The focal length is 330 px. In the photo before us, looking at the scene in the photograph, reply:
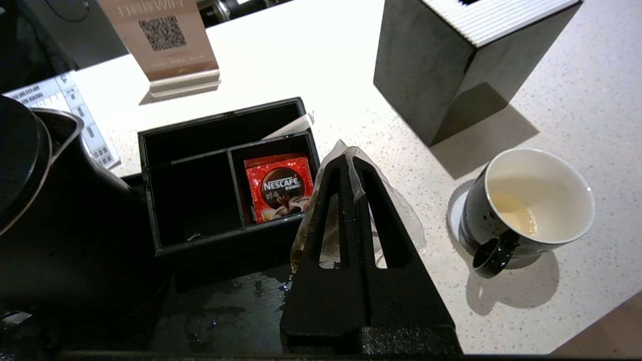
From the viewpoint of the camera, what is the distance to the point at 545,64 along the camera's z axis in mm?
472

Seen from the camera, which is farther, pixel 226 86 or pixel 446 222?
pixel 226 86

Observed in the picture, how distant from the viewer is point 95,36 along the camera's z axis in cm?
95.0

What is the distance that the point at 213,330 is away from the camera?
31.7cm

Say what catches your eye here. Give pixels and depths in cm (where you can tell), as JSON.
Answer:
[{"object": "tea bag", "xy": [413, 230]}, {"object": "red packet", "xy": [279, 188], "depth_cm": 33.7}, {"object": "black organiser box", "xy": [151, 192], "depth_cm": 30.2}, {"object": "kettle", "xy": [64, 220], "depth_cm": 20.9}, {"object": "standing card", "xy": [159, 42], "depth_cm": 41.3}]

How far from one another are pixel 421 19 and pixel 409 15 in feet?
0.066

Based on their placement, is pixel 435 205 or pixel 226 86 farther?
pixel 226 86

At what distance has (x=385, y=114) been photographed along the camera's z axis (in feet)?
1.440

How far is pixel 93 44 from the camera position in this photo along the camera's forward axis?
951 millimetres

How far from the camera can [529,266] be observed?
0.343 m

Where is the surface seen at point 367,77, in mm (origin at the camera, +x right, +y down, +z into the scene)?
(64, -155, 470)

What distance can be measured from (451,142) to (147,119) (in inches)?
15.77

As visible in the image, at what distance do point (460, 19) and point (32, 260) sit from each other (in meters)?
0.374

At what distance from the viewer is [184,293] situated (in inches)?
13.09

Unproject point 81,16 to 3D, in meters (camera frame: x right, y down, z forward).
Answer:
(-0.665, -0.464, 0.892)

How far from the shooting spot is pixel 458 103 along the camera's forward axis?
34.7 cm

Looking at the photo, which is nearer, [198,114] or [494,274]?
[494,274]

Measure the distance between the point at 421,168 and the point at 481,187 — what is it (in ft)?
0.391
